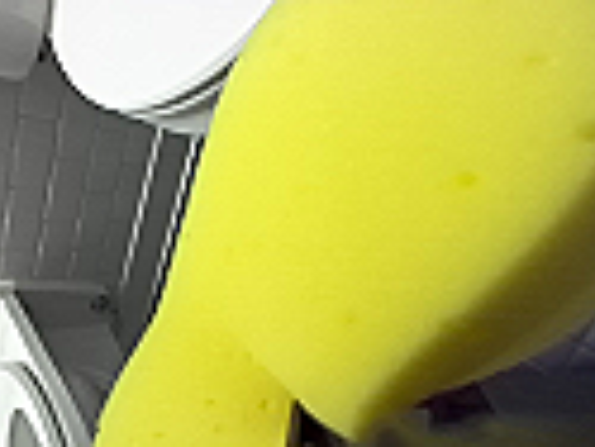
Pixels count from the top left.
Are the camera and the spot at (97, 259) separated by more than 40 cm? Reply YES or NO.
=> YES
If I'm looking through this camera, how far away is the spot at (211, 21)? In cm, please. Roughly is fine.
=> It's 32 cm away.
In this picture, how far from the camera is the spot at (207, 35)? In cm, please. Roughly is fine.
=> It's roughly 33 cm from the lens.
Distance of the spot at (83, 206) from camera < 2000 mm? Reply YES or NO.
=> YES
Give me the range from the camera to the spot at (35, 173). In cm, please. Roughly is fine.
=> Looks like 86 cm.
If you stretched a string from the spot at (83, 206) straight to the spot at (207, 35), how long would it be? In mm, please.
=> Around 798 mm.
